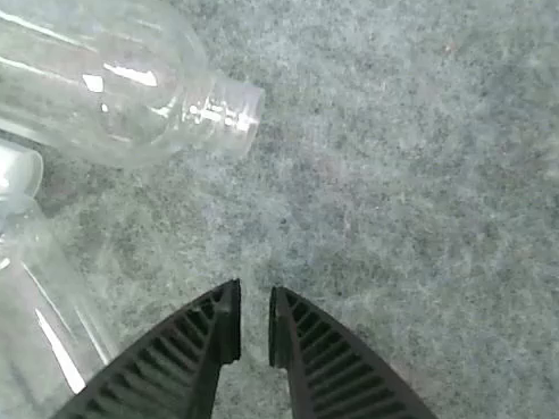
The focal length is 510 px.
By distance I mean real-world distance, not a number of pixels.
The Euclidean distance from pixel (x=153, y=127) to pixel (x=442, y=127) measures 8 centimetres.
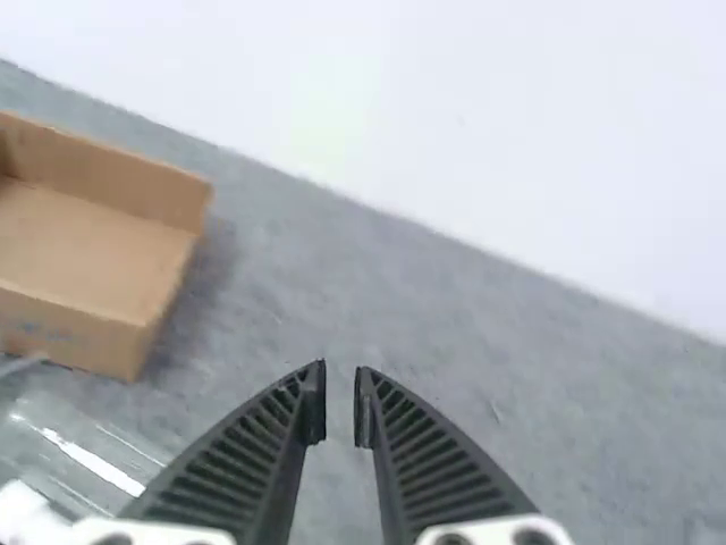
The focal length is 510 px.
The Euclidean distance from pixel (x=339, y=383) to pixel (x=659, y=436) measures 28 centimetres.
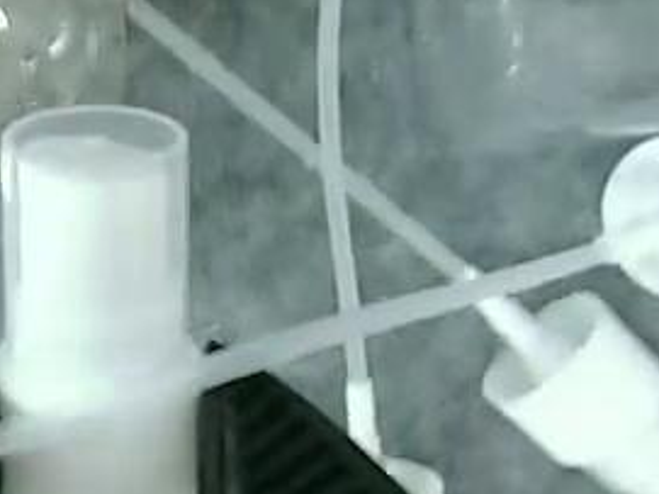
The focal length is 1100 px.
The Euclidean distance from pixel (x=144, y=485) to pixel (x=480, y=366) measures 8 centimetres.
